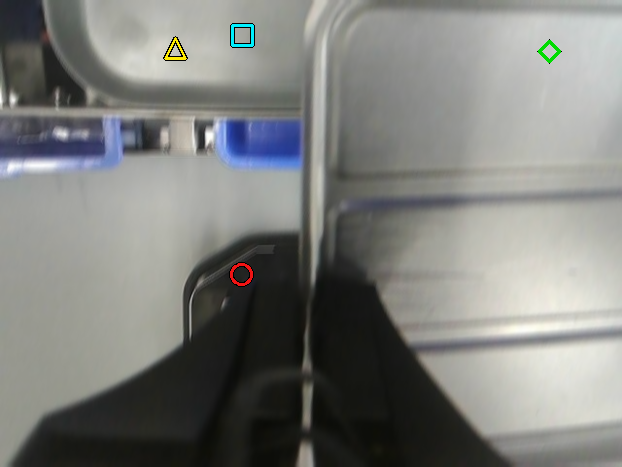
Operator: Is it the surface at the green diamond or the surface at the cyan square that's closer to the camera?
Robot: surface at the green diamond
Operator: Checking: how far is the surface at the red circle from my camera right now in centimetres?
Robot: 87.9
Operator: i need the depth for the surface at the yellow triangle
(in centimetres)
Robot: 21.2
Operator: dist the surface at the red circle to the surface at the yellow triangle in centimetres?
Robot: 69.5
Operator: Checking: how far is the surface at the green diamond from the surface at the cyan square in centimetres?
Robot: 13.5
